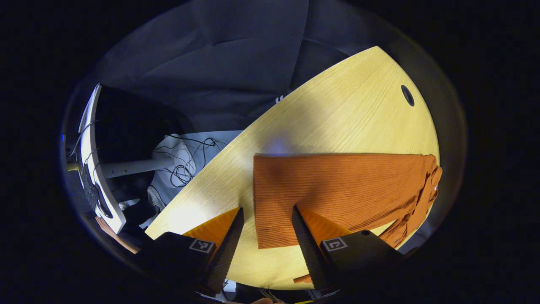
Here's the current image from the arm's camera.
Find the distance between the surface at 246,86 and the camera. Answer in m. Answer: Approximately 0.500m.
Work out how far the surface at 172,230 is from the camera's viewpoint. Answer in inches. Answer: About 5.1in from the camera.
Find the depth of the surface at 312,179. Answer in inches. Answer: 5.2in from the camera.
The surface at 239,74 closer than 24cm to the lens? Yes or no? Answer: no
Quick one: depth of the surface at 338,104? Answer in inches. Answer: That's 5.3in.
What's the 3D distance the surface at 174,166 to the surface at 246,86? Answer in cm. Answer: Best guess: 79.6cm.
